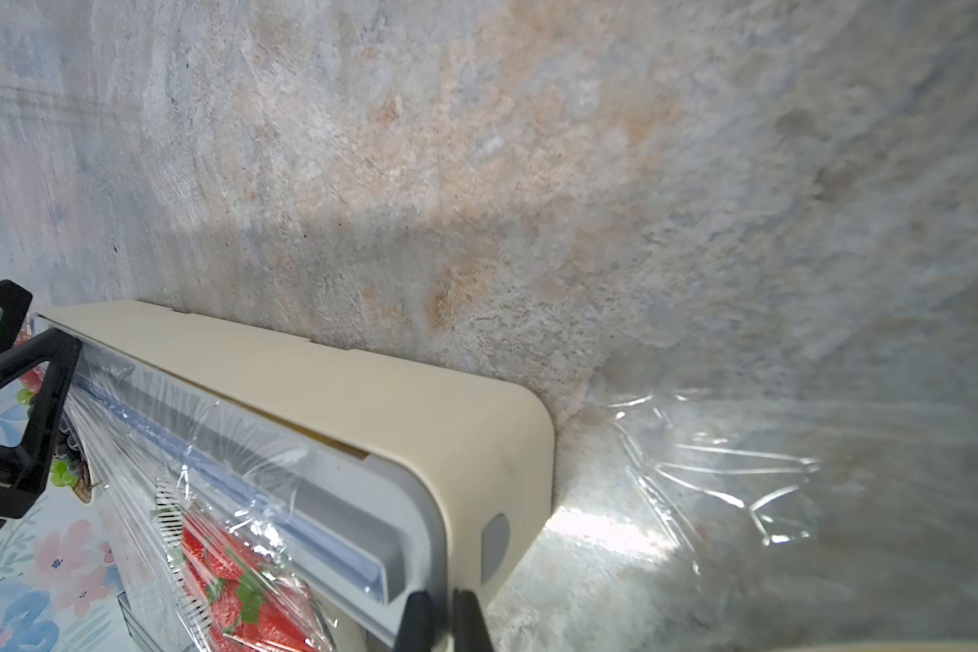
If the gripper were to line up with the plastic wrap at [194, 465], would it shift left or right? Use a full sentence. To center on the plastic wrap at [194, 465], the arm must translate left.
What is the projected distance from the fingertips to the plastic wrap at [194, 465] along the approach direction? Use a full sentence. To be level with the plastic wrap at [194, 465], the gripper must still advance 5 cm.
